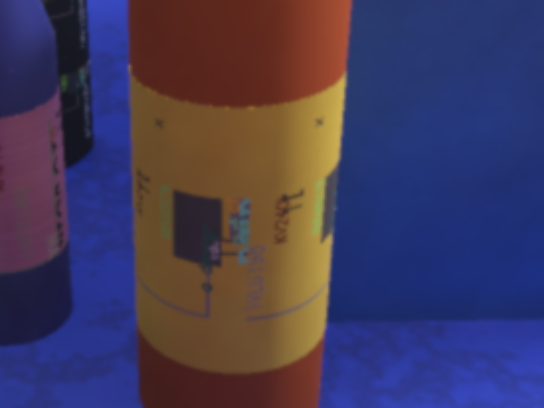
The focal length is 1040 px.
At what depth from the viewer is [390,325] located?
49.6cm

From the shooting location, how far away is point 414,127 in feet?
1.47

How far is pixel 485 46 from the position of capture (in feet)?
1.43

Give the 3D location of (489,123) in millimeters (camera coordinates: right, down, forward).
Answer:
(87, -33, 452)

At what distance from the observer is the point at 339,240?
0.47m

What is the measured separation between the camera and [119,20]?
82.6 cm

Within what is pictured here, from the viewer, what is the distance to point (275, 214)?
366mm

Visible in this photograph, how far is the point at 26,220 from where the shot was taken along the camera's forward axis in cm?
43.7

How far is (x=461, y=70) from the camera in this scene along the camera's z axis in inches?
17.26

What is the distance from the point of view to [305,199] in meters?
0.37

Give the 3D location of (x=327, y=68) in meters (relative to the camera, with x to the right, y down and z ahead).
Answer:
(0.017, -0.044, 0.351)
